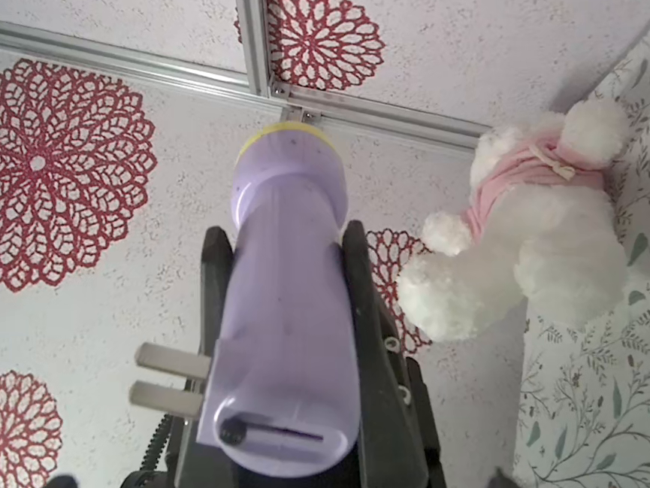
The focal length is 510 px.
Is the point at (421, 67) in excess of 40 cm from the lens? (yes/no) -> yes
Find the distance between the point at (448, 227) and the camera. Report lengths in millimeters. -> approximately 570 mm
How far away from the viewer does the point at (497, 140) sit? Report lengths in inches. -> approximately 22.4 in
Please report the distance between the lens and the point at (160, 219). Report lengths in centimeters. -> approximately 74.1 cm
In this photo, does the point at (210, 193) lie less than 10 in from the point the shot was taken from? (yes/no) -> no
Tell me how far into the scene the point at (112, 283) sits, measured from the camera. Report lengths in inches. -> approximately 28.0 in
